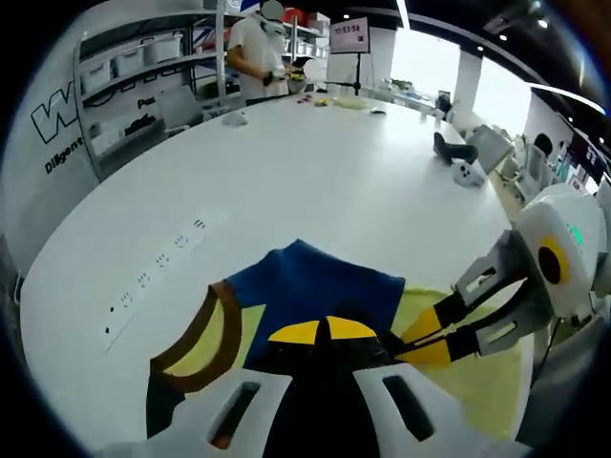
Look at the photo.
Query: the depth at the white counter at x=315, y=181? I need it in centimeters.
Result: approximately 37.4cm
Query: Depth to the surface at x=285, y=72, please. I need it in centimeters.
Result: approximately 100.1cm
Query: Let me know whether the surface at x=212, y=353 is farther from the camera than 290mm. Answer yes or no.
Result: no
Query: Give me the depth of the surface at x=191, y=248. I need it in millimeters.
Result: approximately 249mm
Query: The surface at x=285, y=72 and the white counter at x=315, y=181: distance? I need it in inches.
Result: approximately 43.9in
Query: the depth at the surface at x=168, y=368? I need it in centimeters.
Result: approximately 13.1cm
